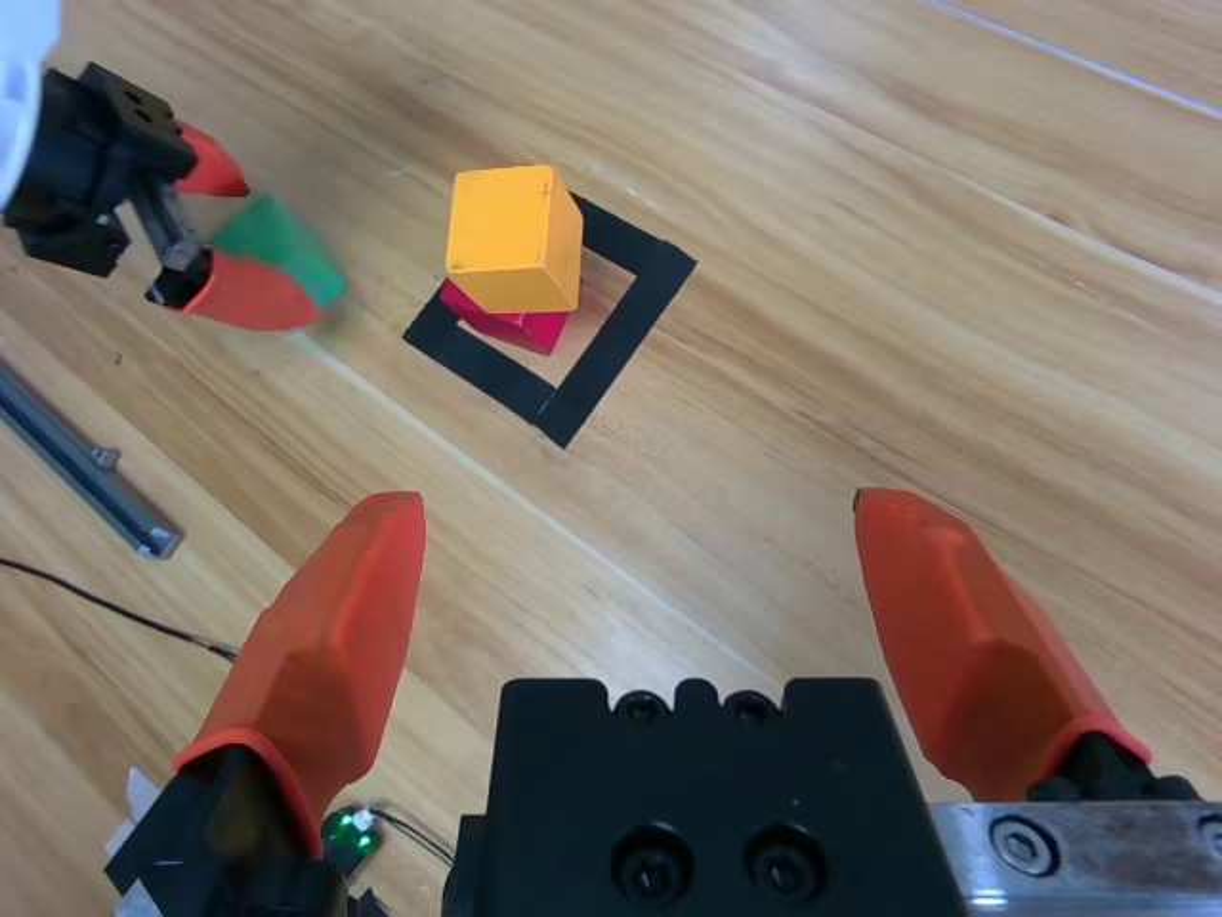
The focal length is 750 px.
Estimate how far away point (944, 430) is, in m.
0.30
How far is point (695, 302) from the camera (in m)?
0.33
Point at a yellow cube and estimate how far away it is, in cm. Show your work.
Pixel: (516, 218)
Edge pixels: (514, 169), (514, 312)
Size in the image = 312 − 169 = 143 px
Physical size ≈ 5.3 cm
Depth = focal length × physical size ÷ size in the image = 750 × 5.3 ÷ 143 = 27.8 cm
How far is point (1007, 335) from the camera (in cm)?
29.6
